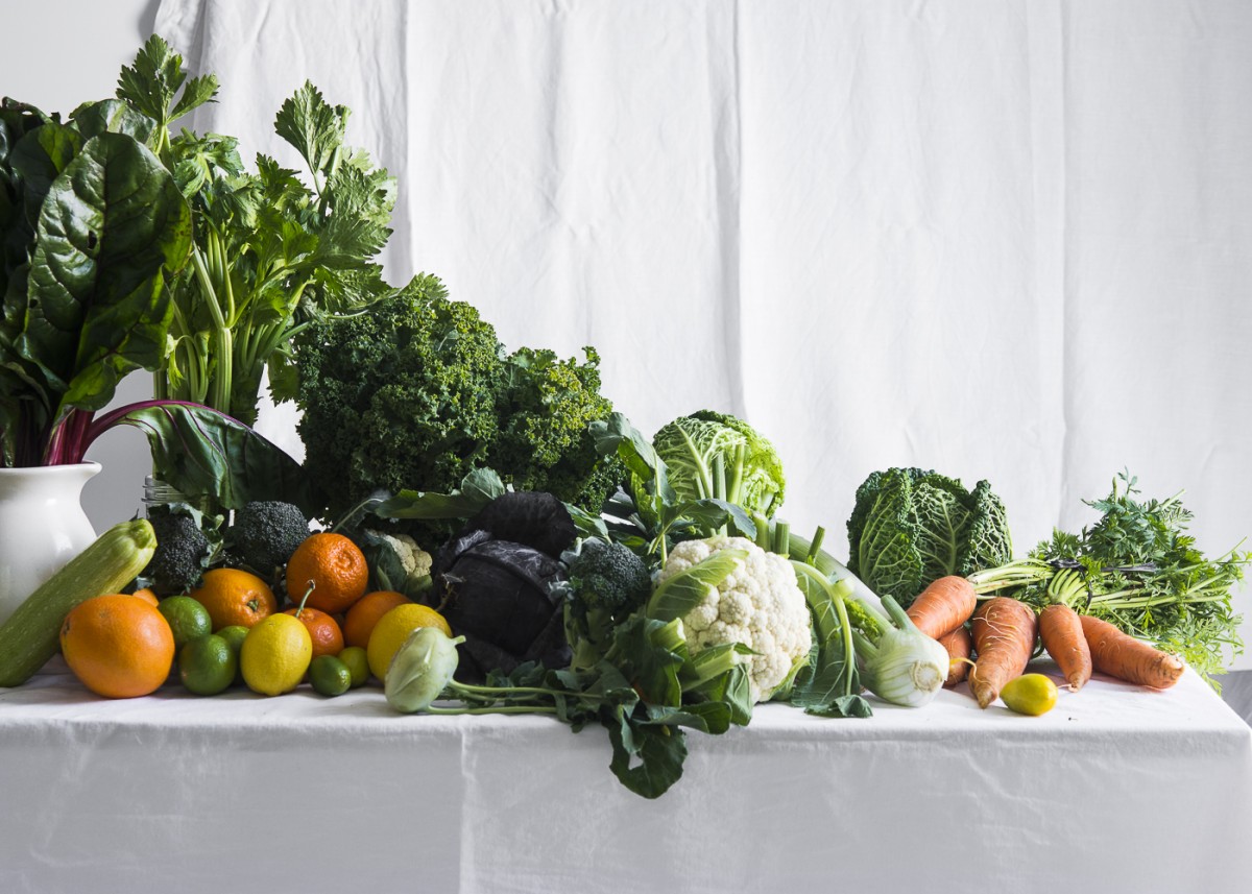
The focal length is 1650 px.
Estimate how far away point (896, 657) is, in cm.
123.6
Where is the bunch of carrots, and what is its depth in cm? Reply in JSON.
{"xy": [1019, 633], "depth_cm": 133.3}
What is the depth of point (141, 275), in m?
1.29
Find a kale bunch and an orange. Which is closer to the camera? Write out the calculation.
Kale bunch: pixel (444, 406), depth ≈ 141.8 cm
Orange: pixel (118, 645), depth ≈ 118.4 cm
Comparison: 118.4 < 141.8
Closer to the camera: orange
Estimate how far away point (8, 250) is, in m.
1.28
